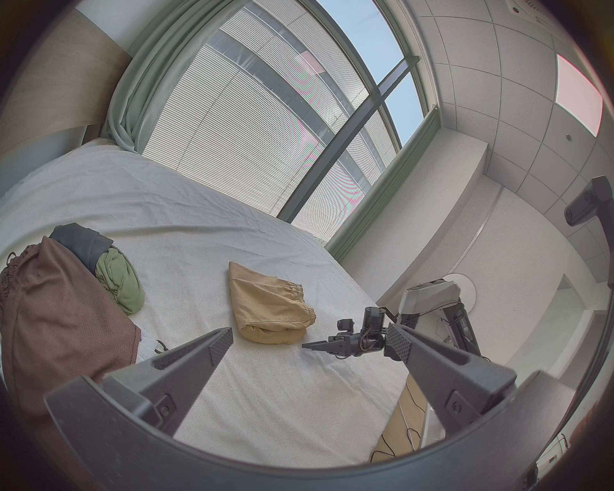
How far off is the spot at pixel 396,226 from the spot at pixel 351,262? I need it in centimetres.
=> Looks like 77.9 cm.
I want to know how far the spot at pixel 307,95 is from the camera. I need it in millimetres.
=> About 1051 mm from the camera.
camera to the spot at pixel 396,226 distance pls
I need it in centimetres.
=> Roughly 202.8 cm from the viewpoint.
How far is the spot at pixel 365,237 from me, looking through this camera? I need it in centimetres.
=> It's roughly 224.6 cm from the lens.
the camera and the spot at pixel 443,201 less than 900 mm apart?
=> no
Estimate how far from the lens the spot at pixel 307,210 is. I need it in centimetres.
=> It's about 172.7 cm away.
